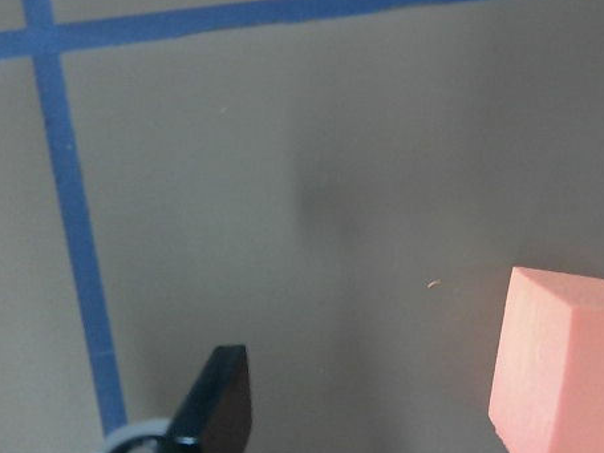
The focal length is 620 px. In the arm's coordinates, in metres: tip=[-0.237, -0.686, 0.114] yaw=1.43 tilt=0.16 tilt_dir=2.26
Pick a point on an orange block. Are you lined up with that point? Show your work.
Orange block: at (568, 326)
Going straight down, the gripper lands at: (397, 284)
Offset right in the image ≈ 0.051 m
Offset up in the image ≈ -0.004 m
Image right, in the arm's axes = (cos(yaw), sin(yaw)) = (cos(1.43), sin(1.43)) = (0.140, 0.990)
Image up, in the arm's axes = (-sin(yaw), cos(yaw)) = (-0.990, 0.140)
Move = offset right × image right + offset up × image up = 0.051 × (0.140, 0.990) + (-0.004) × (-0.990, 0.140) = (0.011, 0.050) m
Goal = tip + move = (-0.237, -0.686) + (0.011, 0.050) = (-0.226, -0.636) m
Length of the move = √(0.011² + 0.050²) = 0.051 m
Lined up (within 0.02 m)? 0.051 ≥ 0.02, so no
